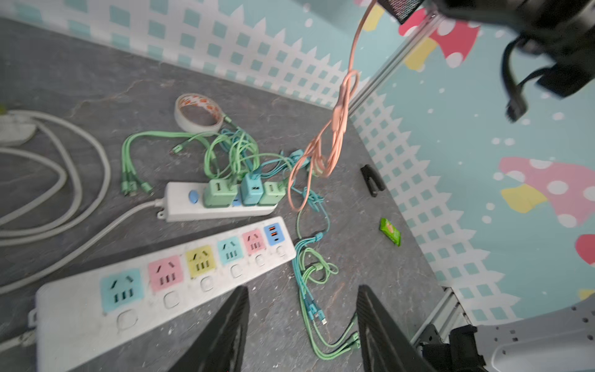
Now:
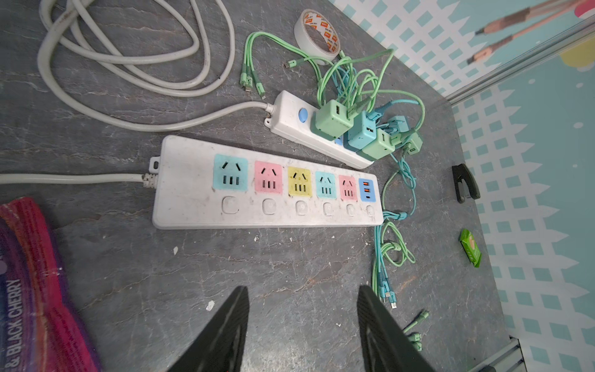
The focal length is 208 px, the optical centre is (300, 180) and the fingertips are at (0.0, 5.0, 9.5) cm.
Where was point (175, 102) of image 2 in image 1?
[50, 242]
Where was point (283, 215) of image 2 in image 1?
[188, 300]
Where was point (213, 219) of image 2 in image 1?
[109, 343]
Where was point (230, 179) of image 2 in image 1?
[122, 295]
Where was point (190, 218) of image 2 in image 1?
[82, 355]
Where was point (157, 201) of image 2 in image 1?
[39, 357]
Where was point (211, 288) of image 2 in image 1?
out of view
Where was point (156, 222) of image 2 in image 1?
out of view
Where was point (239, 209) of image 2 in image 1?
[137, 318]
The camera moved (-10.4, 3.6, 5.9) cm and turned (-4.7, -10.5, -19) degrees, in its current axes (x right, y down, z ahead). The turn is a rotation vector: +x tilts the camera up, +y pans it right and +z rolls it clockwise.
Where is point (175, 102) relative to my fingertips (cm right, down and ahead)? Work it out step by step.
In image 1: (50, 242)
Lens distortion: small
With the camera's turn undone = (50, 242) rotated by (4.7, 10.5, 19) degrees = (125, 151)
Parallax in x = 125 − 175 = -50 px
Pixels from centre = 125 − 300 = -175 px
Depth = (focal length × move right − pixels from centre × move ahead) ÷ parallax = (208 × (-10.4) − (-175) × 5.9) ÷ (-50) = (-2163.2 − (-1032.5)) ÷ (-50) = -1130.7 ÷ (-50) = 22.6 cm
Right of the camera ≈ -13.5 cm
Down from the camera ≈ -7.9 cm
Offset = (right, down, depth) − fingertips = (-13.5, -7.9, 22.6) − (0.0, 5.0, 9.5) = (-13.5, -12.9, 13.1) cm
Between the fingers? no
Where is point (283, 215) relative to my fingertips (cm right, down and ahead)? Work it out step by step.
In image 1: (188, 300)
Lens distortion: small
With the camera's turn undone = (188, 300) rotated by (4.7, 10.5, 19) degrees = (210, 238)
Parallax in x = 210 − 283 = -73 px
Pixels from centre = 210 − 300 = -90 px
Depth = (focal length × move right − pixels from centre × move ahead) ÷ parallax = (208 × (-10.4) − (-90) × 5.9) ÷ (-73) = (-2163.2 − (-531)) ÷ (-73) = -1632.2 ÷ (-73) = 22.4 cm
Right of the camera ≈ -1.7 cm
Down from the camera ≈ 3.5 cm
Offset = (right, down, depth) − fingertips = (-1.7, 3.5, 22.4) − (0.0, 5.0, 9.5) = (-1.7, -1.5, 12.9) cm
Between the fingers? no
